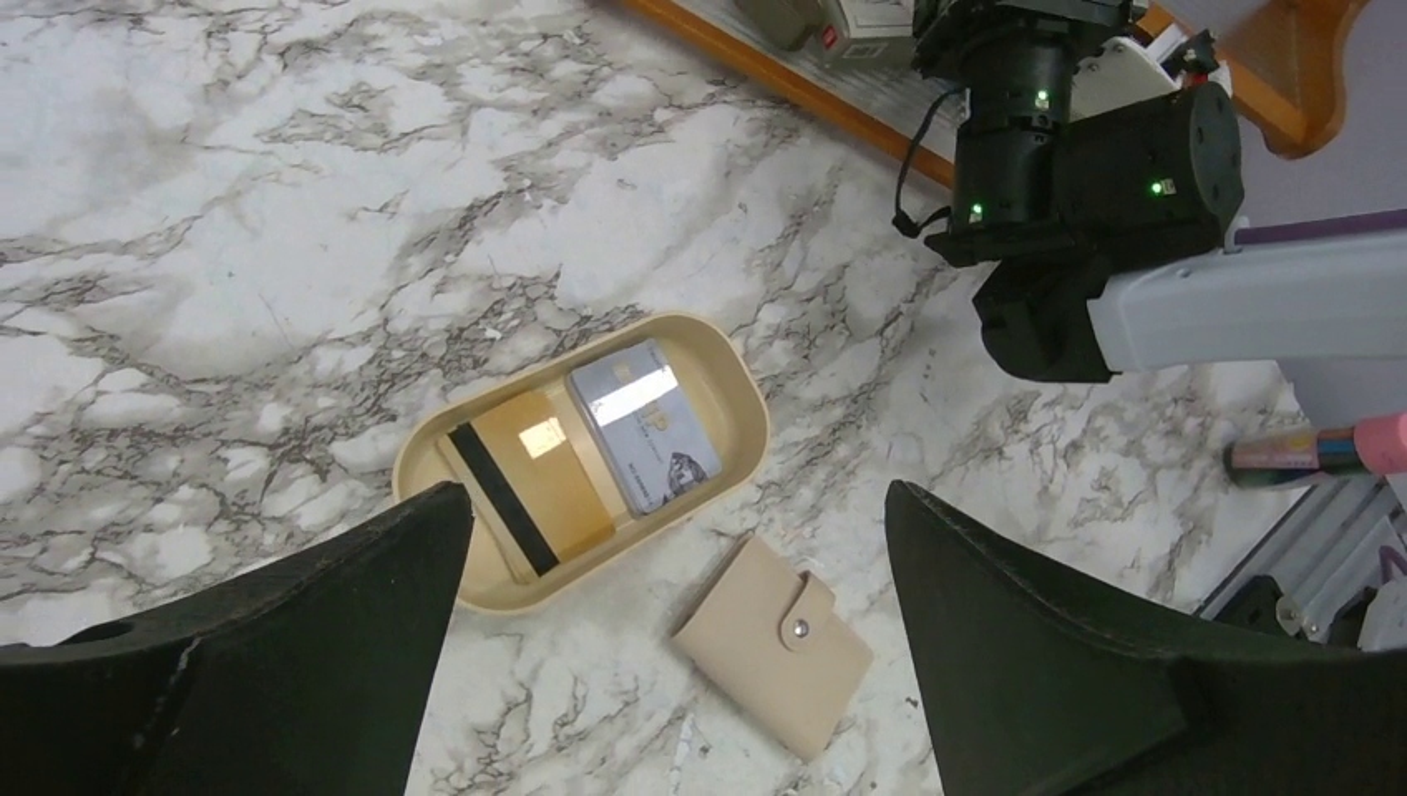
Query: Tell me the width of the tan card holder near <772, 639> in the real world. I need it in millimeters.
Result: Looks like 105 mm.
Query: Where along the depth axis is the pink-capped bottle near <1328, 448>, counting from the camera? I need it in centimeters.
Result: Depth: 53.6 cm.
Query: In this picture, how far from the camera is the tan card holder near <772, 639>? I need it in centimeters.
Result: About 39.2 cm.
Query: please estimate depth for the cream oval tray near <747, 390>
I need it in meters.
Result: Depth: 0.410 m.
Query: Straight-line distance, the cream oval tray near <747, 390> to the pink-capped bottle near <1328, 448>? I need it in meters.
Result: approx 0.464 m
